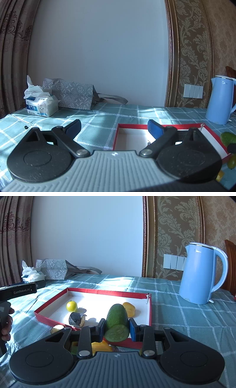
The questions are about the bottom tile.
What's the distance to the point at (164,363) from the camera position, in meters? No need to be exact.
0.05 m
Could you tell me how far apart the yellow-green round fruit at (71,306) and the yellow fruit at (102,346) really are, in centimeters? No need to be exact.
16 cm
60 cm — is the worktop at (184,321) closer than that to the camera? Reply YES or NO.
YES
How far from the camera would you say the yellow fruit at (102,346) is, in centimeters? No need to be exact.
18 cm
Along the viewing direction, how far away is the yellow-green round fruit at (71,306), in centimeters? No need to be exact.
30 cm
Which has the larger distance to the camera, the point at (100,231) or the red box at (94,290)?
the point at (100,231)
